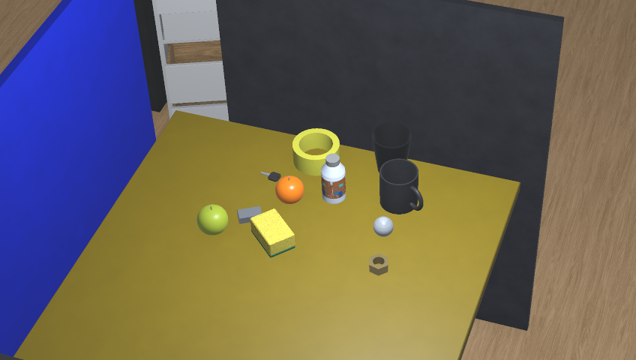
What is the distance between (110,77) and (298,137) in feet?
1.435

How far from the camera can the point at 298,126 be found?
11.176ft

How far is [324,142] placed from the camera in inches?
116.12

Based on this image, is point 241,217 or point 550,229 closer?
point 241,217

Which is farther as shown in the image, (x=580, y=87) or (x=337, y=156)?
(x=580, y=87)

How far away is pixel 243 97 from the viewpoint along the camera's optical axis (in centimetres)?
340.5

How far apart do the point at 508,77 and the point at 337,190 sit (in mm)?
547

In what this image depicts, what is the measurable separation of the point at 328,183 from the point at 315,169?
10.2 centimetres

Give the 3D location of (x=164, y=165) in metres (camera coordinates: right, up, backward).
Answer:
(-0.347, 0.033, -2.946)

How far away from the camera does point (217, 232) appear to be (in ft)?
9.037

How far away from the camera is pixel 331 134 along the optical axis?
293.0cm

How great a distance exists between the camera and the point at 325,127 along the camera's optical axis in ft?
11.071

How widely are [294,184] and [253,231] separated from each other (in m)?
0.138

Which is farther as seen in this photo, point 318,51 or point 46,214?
point 318,51

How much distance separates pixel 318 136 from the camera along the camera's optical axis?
2943 millimetres

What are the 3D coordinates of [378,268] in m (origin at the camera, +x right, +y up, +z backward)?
(0.124, -0.182, -2.664)

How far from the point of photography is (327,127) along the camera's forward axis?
3.372 meters
